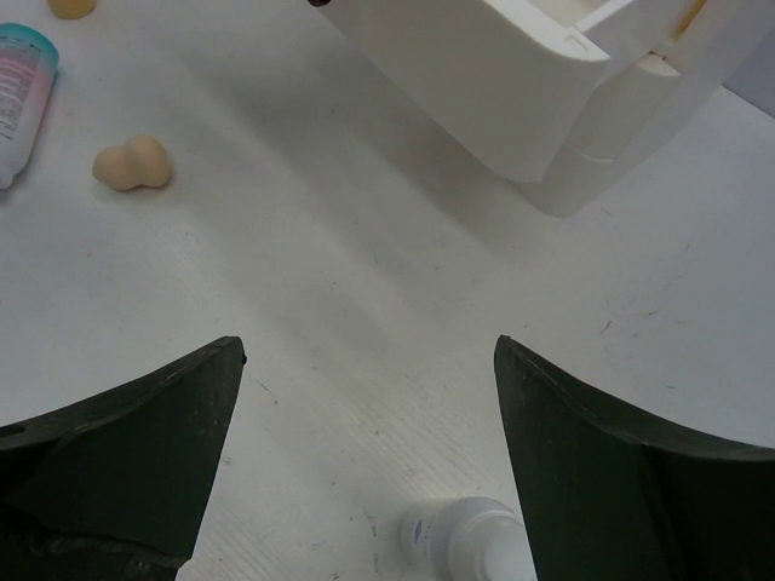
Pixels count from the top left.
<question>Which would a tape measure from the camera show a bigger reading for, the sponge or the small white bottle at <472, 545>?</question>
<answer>the sponge</answer>
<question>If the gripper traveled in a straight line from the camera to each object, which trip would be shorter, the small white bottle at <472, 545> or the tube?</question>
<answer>the small white bottle</answer>
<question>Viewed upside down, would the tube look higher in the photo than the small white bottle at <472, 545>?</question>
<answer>no</answer>
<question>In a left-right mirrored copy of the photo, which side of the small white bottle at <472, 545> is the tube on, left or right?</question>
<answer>right</answer>
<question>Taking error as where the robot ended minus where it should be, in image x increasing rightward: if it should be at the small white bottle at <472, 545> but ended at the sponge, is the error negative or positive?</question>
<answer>negative</answer>
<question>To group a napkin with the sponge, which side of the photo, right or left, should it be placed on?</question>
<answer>left</answer>
